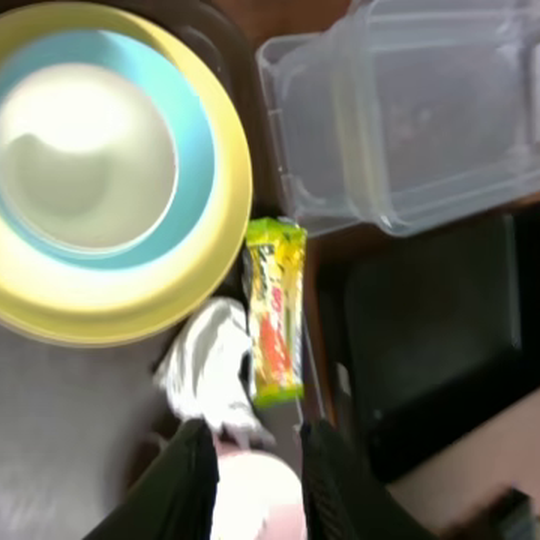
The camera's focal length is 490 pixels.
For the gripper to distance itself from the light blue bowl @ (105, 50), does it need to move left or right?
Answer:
right
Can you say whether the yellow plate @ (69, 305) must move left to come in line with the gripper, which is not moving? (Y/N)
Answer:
N
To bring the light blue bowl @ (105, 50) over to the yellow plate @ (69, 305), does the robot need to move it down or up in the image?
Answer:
down
